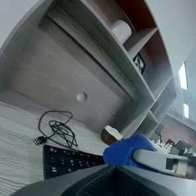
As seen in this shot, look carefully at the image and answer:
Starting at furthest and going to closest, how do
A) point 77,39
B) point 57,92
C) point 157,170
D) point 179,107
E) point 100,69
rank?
1. point 179,107
2. point 100,69
3. point 57,92
4. point 77,39
5. point 157,170

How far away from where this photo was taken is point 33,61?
1.077ft

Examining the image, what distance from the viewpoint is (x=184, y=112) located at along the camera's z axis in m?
3.120

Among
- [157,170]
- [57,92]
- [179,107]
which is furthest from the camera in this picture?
[179,107]

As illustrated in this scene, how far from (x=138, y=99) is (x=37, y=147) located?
572 millimetres

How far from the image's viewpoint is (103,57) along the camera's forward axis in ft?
1.379

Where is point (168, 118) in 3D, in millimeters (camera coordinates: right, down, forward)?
(3459, 898, 4065)

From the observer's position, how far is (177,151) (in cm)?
163.5

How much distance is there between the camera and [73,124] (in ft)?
1.310

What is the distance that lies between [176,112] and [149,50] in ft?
15.820

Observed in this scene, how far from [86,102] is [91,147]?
229 mm

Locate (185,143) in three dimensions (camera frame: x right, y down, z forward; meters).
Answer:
(2.070, 1.012, 1.605)

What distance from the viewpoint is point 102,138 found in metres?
0.429

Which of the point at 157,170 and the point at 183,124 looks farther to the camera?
the point at 183,124

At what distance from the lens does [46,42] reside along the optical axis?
1.068 feet

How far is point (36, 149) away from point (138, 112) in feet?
1.704

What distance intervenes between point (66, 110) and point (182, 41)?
1.099 metres

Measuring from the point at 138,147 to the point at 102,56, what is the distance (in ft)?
1.233

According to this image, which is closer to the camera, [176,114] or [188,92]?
[188,92]

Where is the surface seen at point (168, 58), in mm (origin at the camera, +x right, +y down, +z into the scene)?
(354, -222, 433)

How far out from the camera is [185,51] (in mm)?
746

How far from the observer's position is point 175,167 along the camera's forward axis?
105 mm

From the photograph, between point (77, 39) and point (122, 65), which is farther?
point (122, 65)
